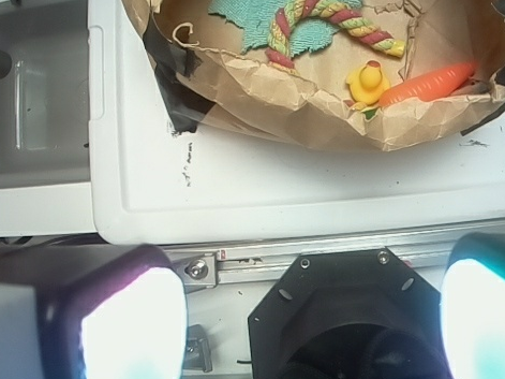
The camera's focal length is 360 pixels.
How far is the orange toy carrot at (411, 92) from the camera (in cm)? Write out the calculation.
Real size ~ 8.2 cm
Endpoints: (378, 104), (475, 71)
Apparent size = sqrt((475 - 378)**2 + (104 - 71)**2) = 102 px
Depth = focal length * real size / apparent size = 360 * 8.2 / 102 = 28.9 cm
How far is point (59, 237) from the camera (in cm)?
30.3
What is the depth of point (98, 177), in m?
0.290
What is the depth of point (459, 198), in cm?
28.2
